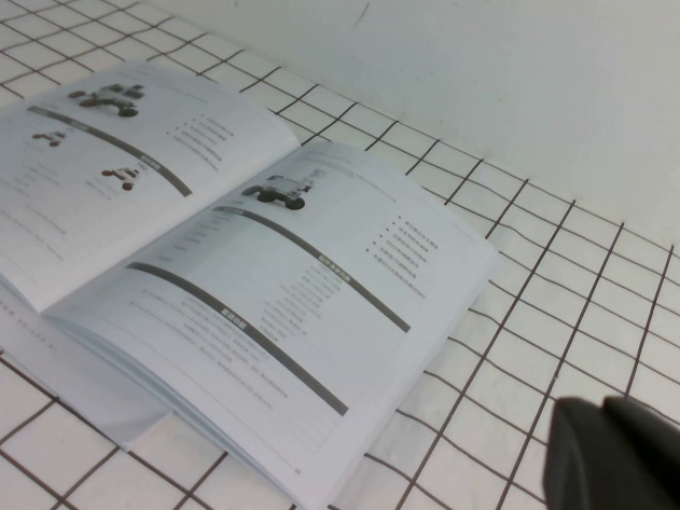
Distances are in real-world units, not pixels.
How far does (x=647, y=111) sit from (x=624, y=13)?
0.083 m

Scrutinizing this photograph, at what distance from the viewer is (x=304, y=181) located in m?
0.526

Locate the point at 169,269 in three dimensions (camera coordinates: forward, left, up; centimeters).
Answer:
(42.4, 11.0, -0.9)

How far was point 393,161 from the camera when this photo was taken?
1.999 ft

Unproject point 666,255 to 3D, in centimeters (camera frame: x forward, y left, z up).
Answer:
(58.7, -29.0, 0.0)

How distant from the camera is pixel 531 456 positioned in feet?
1.329

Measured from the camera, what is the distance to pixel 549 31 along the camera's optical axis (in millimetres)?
550

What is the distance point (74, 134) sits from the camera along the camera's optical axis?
20.76 inches

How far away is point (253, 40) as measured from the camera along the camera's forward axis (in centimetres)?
71.0

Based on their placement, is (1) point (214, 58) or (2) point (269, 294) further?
(1) point (214, 58)

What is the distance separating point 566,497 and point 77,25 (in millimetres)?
703

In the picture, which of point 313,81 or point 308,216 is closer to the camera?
point 308,216

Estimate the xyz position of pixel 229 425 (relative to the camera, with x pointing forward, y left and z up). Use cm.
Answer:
(35.7, 6.1, -9.3)

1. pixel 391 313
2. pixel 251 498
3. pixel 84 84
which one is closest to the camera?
pixel 251 498

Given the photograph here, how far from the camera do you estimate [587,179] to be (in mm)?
607

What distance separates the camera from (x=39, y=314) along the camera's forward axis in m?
0.402

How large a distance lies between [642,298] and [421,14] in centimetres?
31.1

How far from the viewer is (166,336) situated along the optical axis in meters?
0.379

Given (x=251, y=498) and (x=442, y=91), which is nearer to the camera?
(x=251, y=498)

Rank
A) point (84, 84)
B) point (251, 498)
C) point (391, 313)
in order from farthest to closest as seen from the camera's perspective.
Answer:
point (84, 84) > point (391, 313) > point (251, 498)

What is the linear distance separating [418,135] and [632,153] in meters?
0.193

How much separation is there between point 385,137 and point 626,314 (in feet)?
0.883

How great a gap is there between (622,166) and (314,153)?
0.891ft
